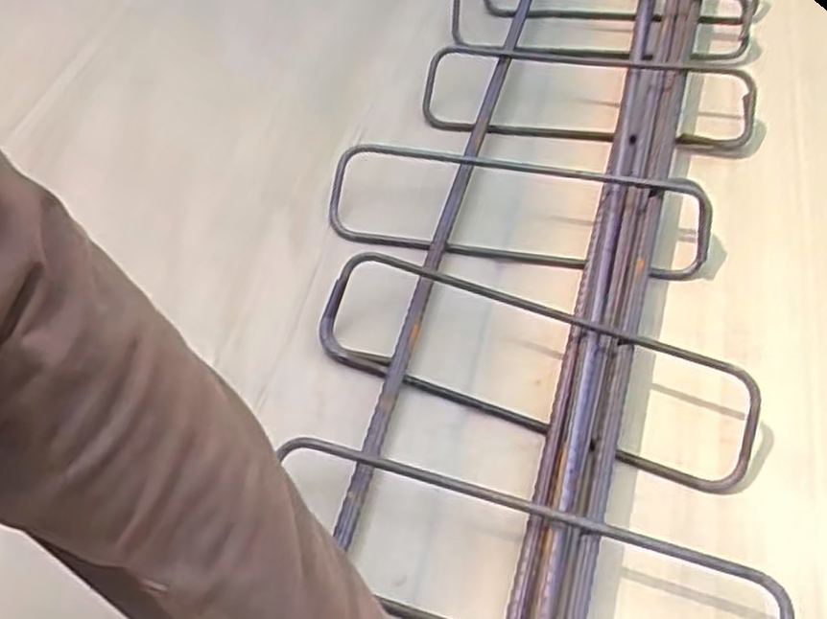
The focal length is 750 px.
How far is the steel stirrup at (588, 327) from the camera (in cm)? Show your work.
Edges: (331, 292), (754, 441)
Actual span ≈ 30.7 cm
Span in pixels = sqrt((754 - 331)^2 + (441 - 292)^2) = 448 px
Distance from the camera = focal length * actual span / span in pixels = 750 * 30.7 / 448 = 51.4 cm
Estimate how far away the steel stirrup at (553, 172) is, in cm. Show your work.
Edges: (331, 189), (711, 233)
Actual span ≈ 31.1 cm
Span in pixels = sqrt((711 - 331)^2 + (233 - 189)^2) = 383 px
Distance from the camera = focal length * actual span / span in pixels = 750 * 31.1 / 383 = 60.9 cm
